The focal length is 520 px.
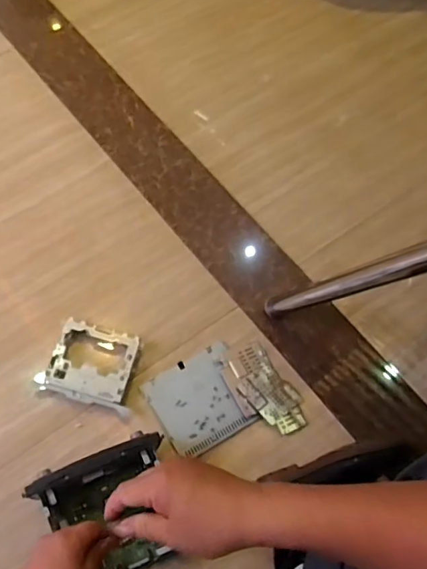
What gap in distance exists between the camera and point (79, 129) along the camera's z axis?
1.166 m

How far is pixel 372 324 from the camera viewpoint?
104.9 cm

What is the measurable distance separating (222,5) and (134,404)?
1068 mm

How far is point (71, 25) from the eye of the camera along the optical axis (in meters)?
1.312

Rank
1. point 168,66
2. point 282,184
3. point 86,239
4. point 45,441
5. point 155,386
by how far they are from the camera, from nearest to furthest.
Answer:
point 45,441 < point 155,386 < point 86,239 < point 282,184 < point 168,66

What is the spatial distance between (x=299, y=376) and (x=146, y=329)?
11.67 inches

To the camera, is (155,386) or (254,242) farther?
(254,242)

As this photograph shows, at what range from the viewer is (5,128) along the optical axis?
1.153 m

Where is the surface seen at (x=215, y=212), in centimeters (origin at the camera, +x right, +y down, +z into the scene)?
(0.1, -14.2, 111.4)

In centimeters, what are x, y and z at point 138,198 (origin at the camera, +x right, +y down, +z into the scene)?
(-15.4, -16.9, 107.8)

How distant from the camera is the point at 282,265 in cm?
107.7

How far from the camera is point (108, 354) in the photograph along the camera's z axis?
0.910m

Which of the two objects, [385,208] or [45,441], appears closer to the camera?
[45,441]

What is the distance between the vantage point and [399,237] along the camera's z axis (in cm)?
106.9

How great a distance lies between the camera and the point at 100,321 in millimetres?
949

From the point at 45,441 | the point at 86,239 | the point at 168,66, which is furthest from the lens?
the point at 168,66

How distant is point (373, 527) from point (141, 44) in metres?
1.273

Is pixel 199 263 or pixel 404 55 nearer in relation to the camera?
pixel 199 263

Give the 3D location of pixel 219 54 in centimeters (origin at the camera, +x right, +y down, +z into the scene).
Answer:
(0.7, -54.0, 134.6)

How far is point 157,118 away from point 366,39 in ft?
2.095

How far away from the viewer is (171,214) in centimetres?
109.6

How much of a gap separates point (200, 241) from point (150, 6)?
2.364 ft

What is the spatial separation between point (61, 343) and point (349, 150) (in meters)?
0.759
